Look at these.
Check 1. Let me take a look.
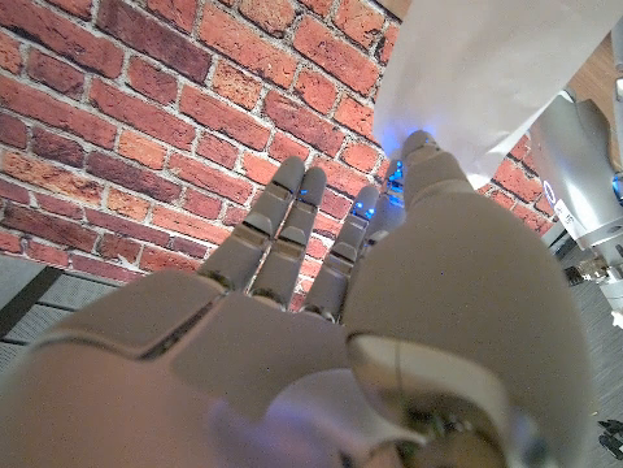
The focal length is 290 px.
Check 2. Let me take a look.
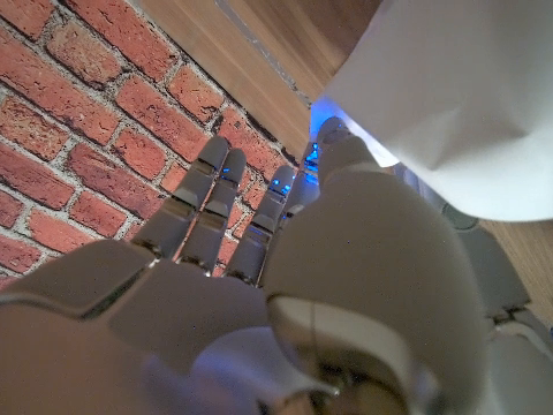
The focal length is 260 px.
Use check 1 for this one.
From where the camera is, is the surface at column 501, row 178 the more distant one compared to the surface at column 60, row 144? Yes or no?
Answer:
Yes.
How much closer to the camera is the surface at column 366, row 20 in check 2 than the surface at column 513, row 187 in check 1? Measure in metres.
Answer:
0.636
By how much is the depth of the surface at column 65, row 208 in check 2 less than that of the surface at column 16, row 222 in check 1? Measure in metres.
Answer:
0.303
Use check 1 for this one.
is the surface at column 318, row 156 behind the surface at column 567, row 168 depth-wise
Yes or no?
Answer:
Yes.
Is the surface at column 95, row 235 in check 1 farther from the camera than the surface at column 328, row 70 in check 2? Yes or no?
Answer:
Yes.
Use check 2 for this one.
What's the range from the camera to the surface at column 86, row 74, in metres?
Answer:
0.381
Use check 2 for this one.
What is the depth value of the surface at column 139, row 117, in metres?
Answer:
0.427
